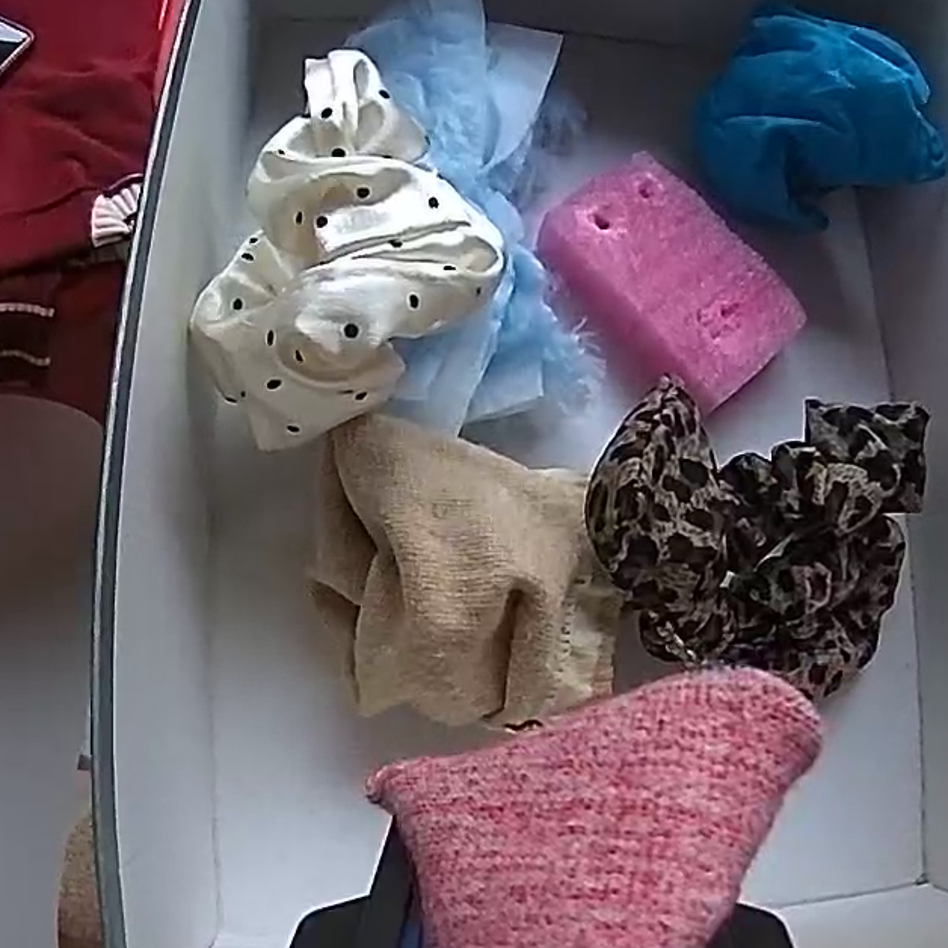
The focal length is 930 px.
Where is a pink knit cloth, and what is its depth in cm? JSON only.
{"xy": [580, 855], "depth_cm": 8.7}
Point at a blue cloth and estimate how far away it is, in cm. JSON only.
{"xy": [815, 106], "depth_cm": 21.6}
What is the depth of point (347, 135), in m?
0.163
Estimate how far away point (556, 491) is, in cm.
20.5
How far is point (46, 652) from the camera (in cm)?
72.6
